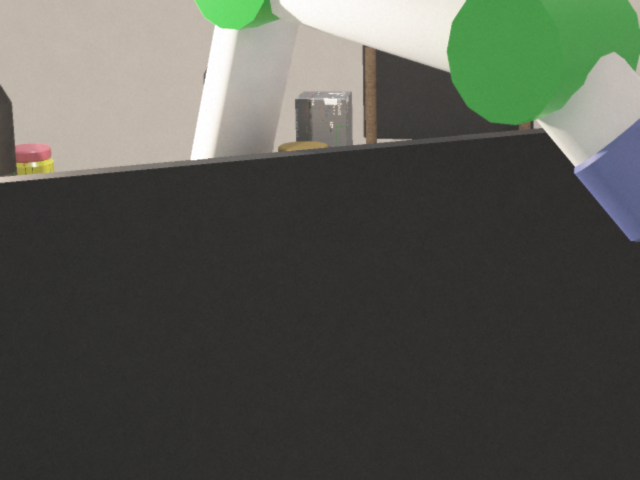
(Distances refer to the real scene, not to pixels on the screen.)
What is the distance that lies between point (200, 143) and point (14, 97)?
14.169ft

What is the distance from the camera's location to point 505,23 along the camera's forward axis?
2.882ft

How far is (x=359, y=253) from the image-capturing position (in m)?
1.180

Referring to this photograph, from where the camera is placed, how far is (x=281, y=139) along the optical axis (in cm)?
516.7

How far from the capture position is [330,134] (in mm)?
1987

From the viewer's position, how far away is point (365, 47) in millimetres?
3576

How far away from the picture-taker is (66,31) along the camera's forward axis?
5256 mm

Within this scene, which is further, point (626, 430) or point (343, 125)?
point (343, 125)

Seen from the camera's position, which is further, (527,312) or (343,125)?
(343,125)

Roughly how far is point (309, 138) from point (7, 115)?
0.476 m

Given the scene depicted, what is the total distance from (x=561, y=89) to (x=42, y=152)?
1.164 metres

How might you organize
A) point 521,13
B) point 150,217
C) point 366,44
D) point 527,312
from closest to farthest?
point 521,13 → point 366,44 → point 150,217 → point 527,312

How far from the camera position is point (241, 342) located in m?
1.161

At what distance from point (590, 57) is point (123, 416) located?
47.9cm

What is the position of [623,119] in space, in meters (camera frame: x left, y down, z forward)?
(-0.184, -0.073, 0.885)

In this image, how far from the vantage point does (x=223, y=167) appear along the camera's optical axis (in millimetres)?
1122

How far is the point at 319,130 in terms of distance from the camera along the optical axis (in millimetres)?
1988

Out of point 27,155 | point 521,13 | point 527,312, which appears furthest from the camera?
point 27,155

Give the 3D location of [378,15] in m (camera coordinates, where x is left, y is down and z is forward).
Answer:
(-0.040, -0.153, 0.995)

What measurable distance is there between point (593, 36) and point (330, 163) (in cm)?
31.9

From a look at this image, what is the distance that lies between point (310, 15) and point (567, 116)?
25.1cm

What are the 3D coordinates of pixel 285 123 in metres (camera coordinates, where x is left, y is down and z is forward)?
(0.122, -0.411, 5.149)

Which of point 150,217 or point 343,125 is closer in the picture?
point 150,217
